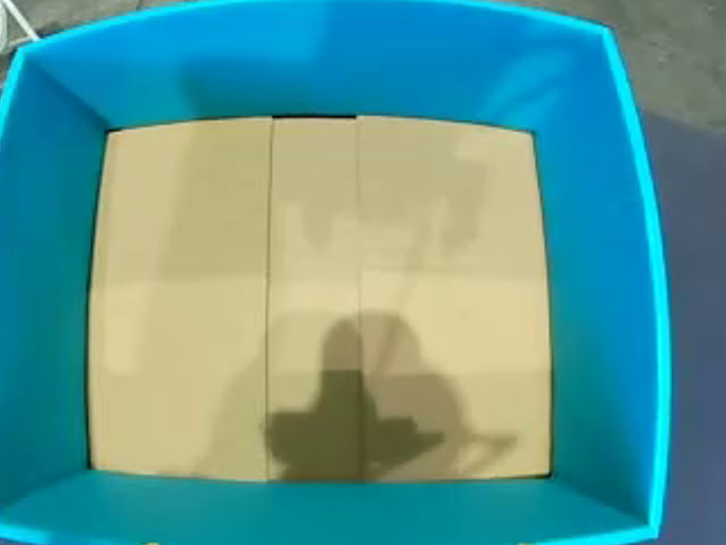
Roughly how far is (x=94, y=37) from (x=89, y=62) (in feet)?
0.094

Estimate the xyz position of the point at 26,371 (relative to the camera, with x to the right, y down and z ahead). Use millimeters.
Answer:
(-210, 51, 242)

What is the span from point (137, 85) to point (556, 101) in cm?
30.0

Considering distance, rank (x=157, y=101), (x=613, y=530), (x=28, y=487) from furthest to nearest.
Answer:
(x=157, y=101) > (x=28, y=487) > (x=613, y=530)

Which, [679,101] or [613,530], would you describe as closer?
[613,530]

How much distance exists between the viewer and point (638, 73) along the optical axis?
4.427 feet

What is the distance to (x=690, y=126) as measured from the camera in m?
0.410

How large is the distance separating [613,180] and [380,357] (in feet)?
0.647

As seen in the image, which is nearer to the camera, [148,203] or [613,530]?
[613,530]

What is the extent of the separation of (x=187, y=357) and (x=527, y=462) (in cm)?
26.4

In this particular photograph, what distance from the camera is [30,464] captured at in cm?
23.0

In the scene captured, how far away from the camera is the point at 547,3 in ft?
4.546

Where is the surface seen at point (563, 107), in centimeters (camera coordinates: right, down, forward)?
(14.3, -12.5, 31.4)

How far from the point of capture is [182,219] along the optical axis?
13.64 inches

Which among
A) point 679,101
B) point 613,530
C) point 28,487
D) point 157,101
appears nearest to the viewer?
point 613,530

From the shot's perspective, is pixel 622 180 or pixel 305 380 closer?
pixel 622 180

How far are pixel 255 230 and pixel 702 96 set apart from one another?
5.893 ft

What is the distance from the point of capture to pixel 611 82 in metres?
0.244

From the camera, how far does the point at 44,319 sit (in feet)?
0.881

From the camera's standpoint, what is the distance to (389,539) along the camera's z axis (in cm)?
20.2

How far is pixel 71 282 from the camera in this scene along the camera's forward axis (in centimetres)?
30.6

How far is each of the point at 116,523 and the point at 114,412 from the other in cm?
13.0

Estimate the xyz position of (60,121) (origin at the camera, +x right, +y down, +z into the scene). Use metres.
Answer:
(-0.211, -0.120, 0.285)
